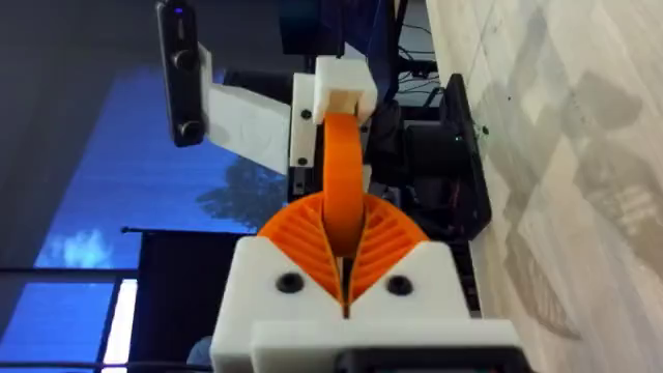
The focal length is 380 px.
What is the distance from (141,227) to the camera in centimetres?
247.6

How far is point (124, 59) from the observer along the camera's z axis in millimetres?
2871

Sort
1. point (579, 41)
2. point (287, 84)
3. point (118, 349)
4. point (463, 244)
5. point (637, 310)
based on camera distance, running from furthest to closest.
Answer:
point (118, 349) → point (463, 244) → point (287, 84) → point (579, 41) → point (637, 310)

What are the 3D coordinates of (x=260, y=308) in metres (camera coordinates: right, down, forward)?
(-0.023, 0.039, 0.117)

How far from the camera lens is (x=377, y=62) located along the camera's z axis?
999 millimetres

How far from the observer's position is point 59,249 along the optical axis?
2392mm

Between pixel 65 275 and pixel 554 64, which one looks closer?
pixel 554 64

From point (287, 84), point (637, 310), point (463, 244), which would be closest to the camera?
point (637, 310)

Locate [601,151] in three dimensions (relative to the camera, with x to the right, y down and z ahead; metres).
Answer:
(0.161, -0.018, 0.230)

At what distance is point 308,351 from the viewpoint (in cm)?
9.8

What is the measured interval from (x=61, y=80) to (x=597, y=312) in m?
3.44

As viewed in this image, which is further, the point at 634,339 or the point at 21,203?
the point at 21,203

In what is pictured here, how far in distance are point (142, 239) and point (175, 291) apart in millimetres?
254

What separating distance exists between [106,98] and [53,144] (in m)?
0.47

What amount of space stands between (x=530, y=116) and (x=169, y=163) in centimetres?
267.0

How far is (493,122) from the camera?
1.246 feet

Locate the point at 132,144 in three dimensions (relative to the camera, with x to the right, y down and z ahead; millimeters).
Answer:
(-1428, -256, 2654)

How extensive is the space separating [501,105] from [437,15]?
0.29 metres

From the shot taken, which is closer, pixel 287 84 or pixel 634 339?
pixel 634 339

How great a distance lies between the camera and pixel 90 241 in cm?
242.1

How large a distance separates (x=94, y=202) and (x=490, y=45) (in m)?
2.76

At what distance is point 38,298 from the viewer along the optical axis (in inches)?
90.68

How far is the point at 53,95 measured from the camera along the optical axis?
2727 mm
